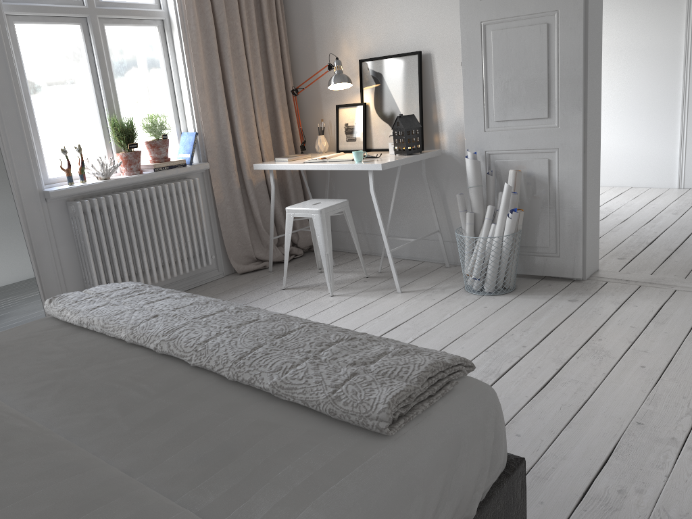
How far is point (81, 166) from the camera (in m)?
3.433
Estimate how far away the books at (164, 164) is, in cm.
386.4
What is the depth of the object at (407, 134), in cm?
371.0
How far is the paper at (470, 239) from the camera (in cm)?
351.4
